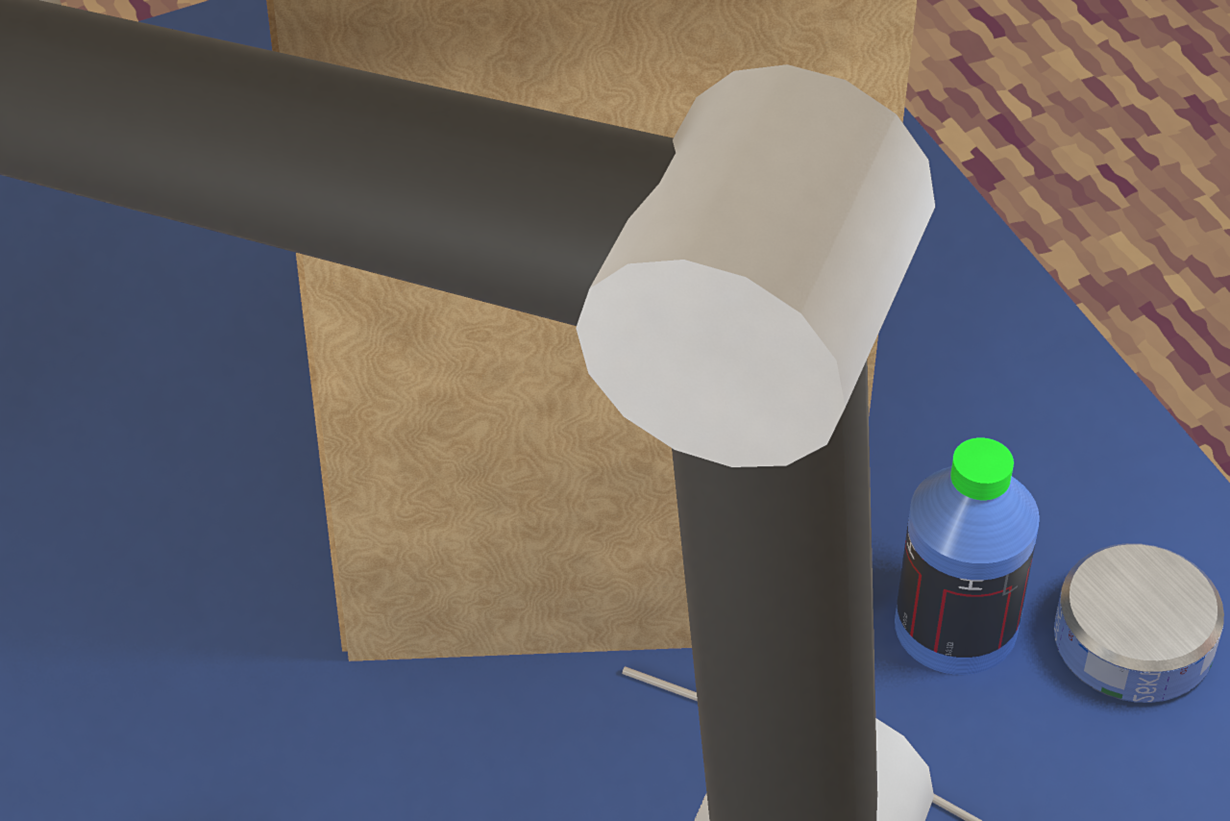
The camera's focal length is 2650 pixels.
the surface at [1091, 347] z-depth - 156 centimeters
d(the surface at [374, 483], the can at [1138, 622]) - 40 centimeters
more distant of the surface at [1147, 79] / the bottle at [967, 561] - the surface at [1147, 79]
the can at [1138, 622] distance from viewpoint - 138 centimeters
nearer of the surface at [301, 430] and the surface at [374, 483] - the surface at [374, 483]
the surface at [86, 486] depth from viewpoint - 148 centimeters
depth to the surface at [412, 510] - 131 centimeters
